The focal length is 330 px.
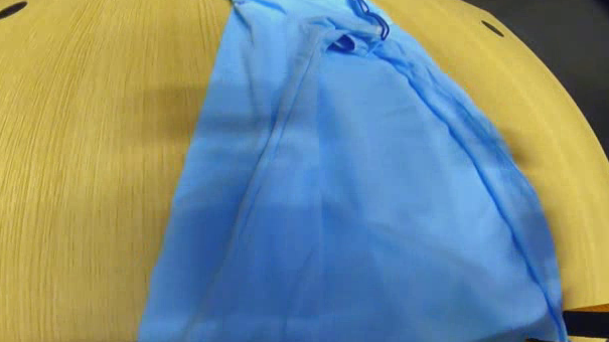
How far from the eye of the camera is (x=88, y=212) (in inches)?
5.91

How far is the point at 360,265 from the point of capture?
7.13 inches

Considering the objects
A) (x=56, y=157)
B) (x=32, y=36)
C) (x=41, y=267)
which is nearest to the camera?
(x=41, y=267)

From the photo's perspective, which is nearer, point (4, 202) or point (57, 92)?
point (4, 202)

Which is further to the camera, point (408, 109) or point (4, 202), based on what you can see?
point (408, 109)

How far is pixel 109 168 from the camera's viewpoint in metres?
0.167

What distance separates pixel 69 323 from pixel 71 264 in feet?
0.127

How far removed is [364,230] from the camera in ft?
0.633

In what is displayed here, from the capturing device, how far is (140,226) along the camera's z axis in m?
0.155

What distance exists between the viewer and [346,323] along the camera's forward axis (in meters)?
0.160

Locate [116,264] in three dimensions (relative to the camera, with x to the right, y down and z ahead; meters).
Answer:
(-0.098, 0.054, 0.141)

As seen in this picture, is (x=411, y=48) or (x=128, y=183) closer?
(x=128, y=183)

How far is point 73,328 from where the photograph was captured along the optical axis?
4.57 inches

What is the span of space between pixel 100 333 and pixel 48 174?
11.7 cm

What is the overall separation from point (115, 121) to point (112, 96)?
0.090 feet

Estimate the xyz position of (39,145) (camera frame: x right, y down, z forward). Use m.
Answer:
(-0.171, -0.030, 0.162)

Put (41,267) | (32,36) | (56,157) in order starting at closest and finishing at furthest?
(41,267) → (56,157) → (32,36)

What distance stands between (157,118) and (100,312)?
141 millimetres

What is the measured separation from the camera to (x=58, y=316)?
116mm

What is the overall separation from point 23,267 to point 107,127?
0.378 feet

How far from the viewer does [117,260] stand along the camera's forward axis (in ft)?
0.468

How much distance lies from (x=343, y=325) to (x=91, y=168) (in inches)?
7.21

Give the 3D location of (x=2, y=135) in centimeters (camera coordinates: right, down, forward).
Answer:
(-21.0, -4.5, 15.8)
